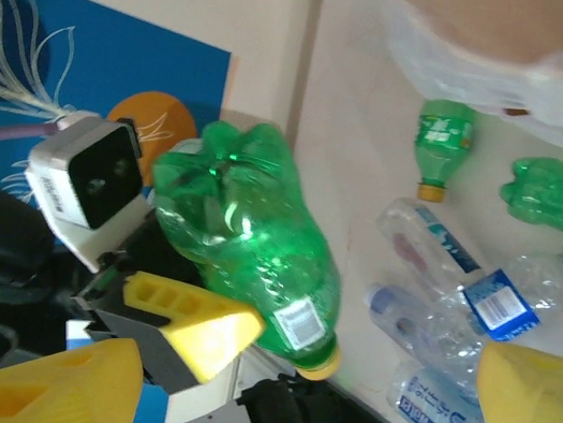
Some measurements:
depth at the spot at (x=25, y=378):
7.4 centimetres.
real distance the spot at (x=323, y=364) to the held green bottle seen at (x=257, y=243):
9.5 centimetres.
the held green bottle seen at (x=257, y=243) z distance from camera:
16.8 centimetres.
larger camera distance the spot at (x=323, y=364) or the spot at (x=141, y=27):
The spot at (x=141, y=27).
line length the spot at (x=184, y=25) to the spot at (x=47, y=89):
24.6 centimetres.
